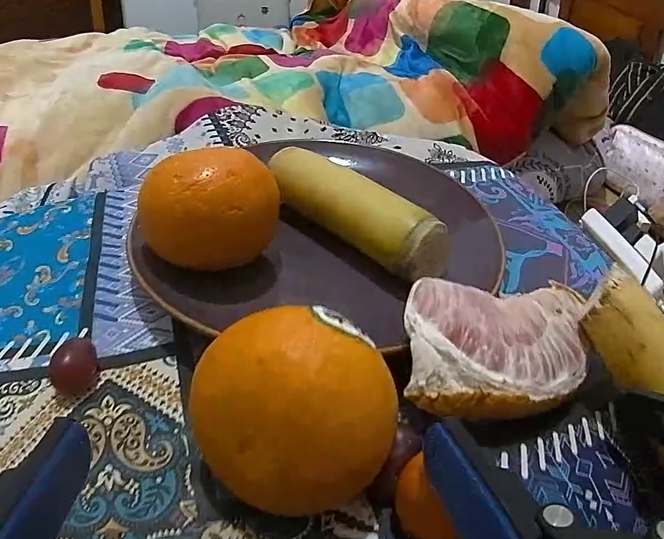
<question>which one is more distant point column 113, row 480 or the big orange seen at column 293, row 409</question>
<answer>Point column 113, row 480, it's more distant.</answer>
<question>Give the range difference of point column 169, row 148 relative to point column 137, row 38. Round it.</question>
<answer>That's about -13 inches.</answer>
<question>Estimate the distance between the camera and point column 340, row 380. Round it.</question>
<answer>4 inches, roughly.</answer>
